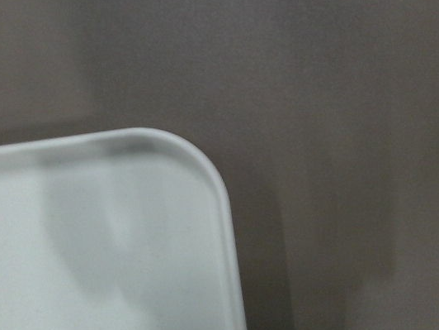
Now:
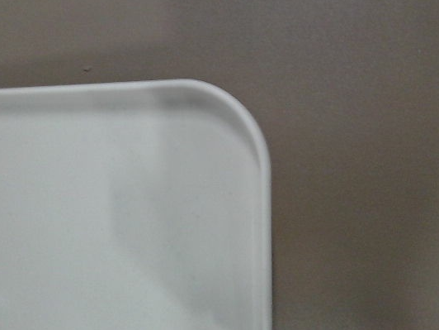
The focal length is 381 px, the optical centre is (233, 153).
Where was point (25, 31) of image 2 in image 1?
out of view
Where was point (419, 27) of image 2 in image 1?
[276, 21]
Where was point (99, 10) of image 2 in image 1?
out of view
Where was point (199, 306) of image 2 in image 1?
out of view
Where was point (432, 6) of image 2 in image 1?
out of view
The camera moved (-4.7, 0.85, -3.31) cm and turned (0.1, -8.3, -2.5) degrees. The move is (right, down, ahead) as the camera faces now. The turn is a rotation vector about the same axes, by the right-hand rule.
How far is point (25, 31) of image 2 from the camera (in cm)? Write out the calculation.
In image 1: out of view, so can't triangulate
Depth by eye ~ 21.7 cm
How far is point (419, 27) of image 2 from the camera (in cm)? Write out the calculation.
In image 1: (276, 21)
Lens distortion: small
With the camera's turn undone = (276, 21) rotated by (-0.1, 8.3, 2.5) degrees = (339, 21)
Parallax in x = 339 - 419 = -80 px
Pixels from centre = 339 - 233 = 106 px
Depth = (focal length * move right - pixels from centre * move ahead) / parallax = (381 * (-4.7) - 106 * (-3.31)) / (-80) = (-1790.7 - (-350.86)) / (-80) = -1439.84 / (-80) = 18.0 cm
